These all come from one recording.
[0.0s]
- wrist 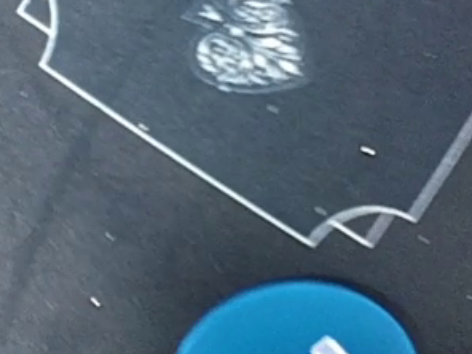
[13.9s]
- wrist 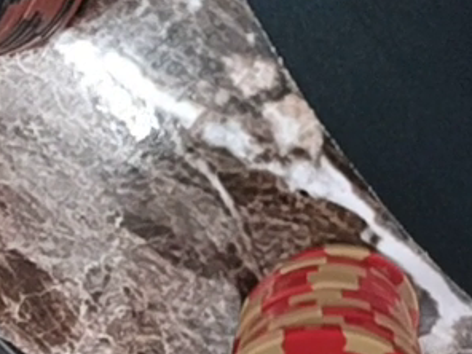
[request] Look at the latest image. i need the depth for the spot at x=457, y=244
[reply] approx. 11.6 centimetres
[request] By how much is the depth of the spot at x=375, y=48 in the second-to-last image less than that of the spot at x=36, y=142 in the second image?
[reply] 2.5 centimetres
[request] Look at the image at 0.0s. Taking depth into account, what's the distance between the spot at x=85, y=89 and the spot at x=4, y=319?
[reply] approx. 4.8 centimetres
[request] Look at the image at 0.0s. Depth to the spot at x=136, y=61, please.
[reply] approx. 9.3 centimetres
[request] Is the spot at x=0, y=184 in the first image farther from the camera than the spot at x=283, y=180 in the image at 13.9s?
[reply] no
